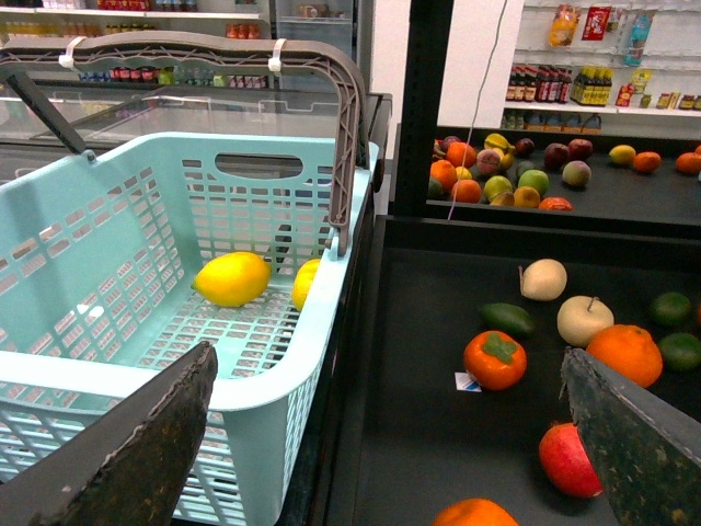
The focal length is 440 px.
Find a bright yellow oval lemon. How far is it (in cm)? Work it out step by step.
Pixel: (232, 278)
Endpoints: (213, 302), (254, 254)
Apparent span = sqrt((254 - 213)^2 + (302 - 254)^2) = 63 px
Physical span ≈ 7.3 cm
Distance = focal length * physical span / apparent span = 440 * 7.3 / 63 = 51.0 cm
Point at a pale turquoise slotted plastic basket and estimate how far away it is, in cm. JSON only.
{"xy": [130, 219], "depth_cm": 46.6}
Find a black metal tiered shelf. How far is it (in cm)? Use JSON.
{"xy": [438, 437], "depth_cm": 56.7}
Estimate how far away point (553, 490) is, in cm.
50.7
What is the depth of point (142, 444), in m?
0.071
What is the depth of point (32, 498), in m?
0.057
